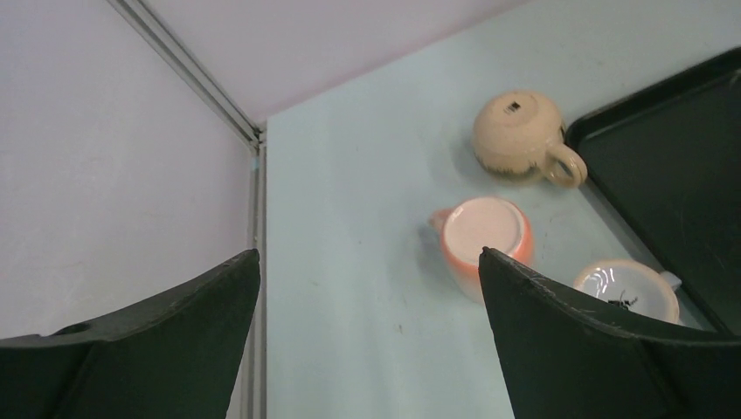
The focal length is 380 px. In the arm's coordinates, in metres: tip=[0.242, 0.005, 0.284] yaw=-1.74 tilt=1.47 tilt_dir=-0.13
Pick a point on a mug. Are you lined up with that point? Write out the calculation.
Mug: at (523, 153)
Going straight down, the gripper lands at: (479, 377)
Error right in the picture ~ 0.089 m
Error up in the picture ~ 0.202 m
Picture right, in the arm's axes = (cos(yaw), sin(yaw)) = (cos(-1.74), sin(-1.74)) = (-0.168, -0.986)
Picture up, in the arm's axes = (-sin(yaw), cos(yaw)) = (0.986, -0.168)
Move = error right * picture right + error up * picture up = 0.089 * (-0.168, -0.986) + 0.202 * (0.986, -0.168) = (0.184, -0.122) m
Target = tip + move = (0.242, 0.005) + (0.184, -0.122) = (0.426, -0.117) m
Distance to move = sqrt(0.184**2 + (-0.122)**2) = 0.221 m
Lined up (within 0.02 m)? 0.221 >= 0.02, so no
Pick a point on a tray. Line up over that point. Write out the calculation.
Tray: at (657, 143)
Going straight down, the gripper lands at: (479, 377)
Error right in the picture ~ 0.234 m
Error up in the picture ~ 0.226 m
Picture right, in the arm's axes = (cos(yaw), sin(yaw)) = (cos(-1.74), sin(-1.74)) = (-0.168, -0.986)
Picture up, in the arm's axes = (-sin(yaw), cos(yaw)) = (0.986, -0.168)
Move = error right * picture right + error up * picture up = 0.234 * (-0.168, -0.986) + 0.226 * (0.986, -0.168) = (0.184, -0.269) m
Target = tip + move = (0.242, 0.005) + (0.184, -0.269) = (0.426, -0.264) m
Distance to move = sqrt(0.184**2 + (-0.269)**2) = 0.326 m
Lined up already (within 0.02 m)? 0.326 >= 0.02, so no
